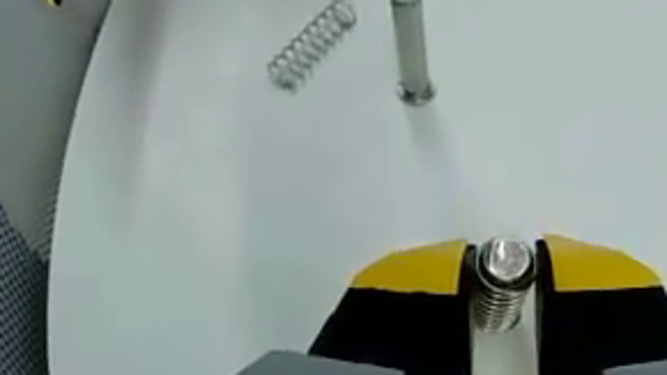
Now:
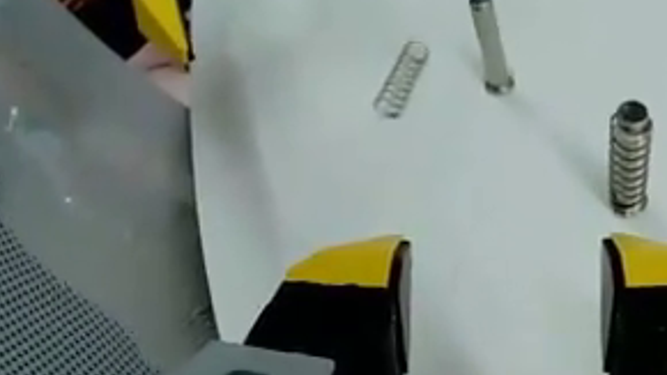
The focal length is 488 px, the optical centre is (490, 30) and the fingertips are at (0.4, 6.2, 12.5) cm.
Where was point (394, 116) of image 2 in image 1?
[288, 86]
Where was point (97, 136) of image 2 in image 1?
[1, 15]
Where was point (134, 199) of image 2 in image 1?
[31, 76]
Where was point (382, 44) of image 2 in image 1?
out of view
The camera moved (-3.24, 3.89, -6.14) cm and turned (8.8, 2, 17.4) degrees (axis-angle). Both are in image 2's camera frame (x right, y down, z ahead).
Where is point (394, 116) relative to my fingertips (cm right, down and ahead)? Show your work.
Same point in image 1: (288, 86)
Lens distortion: significant, but it mostly cancels in the depth
Corrected for the turn = (288, 86) rotated by (-8.8, -2, -17.4) degrees = (299, 229)
Parallax in y = 229 − 116 = 113 px
Pixels from centre = 229 − 30 = 199 px
Depth = (focal length × move down − pixels from centre × move ahead) / parallax = (488 × 3.89 − 199 × (-6.14)) / 113 = (1898.32 − (-1221.86)) / 113 = 3120.18 / 113 = 27.6 cm
Right of the camera ≈ -5.6 cm
Down from the camera ≈ 5.0 cm
From the fingertips = (right, down, depth) − fingertips = (-5.6, 5.0, 27.6) − (0.4, 6.2, 12.5) = (-6.0, -1.2, 15.1) cm
If I closed now, would that point be between the fingertips? no
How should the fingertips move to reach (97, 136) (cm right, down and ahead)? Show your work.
Same point in image 1: (1, 15)
Lens distortion: too large to triangulate
Depth by eye ≈ 21.2 cm
Right of the camera ≈ -23.1 cm
Down from the camera ≈ 6.3 cm
From the fingertips = (right, down, depth) − fingertips = (-23.1, 6.3, 21.2) − (0.4, 6.2, 12.5) = (-23.5, 0.1, 8.7) cm
If I closed now, would that point be between the fingertips? no
